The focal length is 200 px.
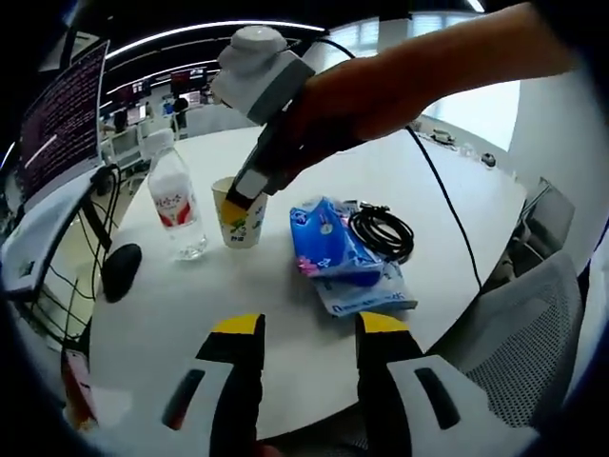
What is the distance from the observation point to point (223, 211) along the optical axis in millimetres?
202

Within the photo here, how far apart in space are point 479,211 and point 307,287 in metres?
0.531

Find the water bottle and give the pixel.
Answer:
[177, 206]

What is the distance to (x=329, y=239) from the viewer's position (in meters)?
0.260

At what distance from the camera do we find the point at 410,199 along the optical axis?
424 millimetres

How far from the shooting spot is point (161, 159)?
0.164m

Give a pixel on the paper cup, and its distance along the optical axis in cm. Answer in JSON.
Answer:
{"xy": [244, 235], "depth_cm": 24.5}

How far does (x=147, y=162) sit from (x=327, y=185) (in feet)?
10.793

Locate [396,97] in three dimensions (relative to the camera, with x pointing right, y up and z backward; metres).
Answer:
(0.060, 0.090, -0.109)

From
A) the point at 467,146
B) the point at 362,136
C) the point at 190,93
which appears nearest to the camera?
the point at 362,136

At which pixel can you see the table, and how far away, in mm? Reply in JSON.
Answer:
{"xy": [284, 315], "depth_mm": 199}

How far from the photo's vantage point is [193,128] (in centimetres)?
91.1

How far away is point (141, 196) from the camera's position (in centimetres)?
37.7

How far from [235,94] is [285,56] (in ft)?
0.156

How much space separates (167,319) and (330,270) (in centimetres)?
19.9

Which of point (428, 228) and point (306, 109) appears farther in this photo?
point (428, 228)

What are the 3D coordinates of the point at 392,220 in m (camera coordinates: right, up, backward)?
(0.143, 0.012, -0.329)

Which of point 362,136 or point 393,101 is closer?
point 393,101

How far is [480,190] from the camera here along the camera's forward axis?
0.556m

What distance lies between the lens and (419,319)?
195 mm
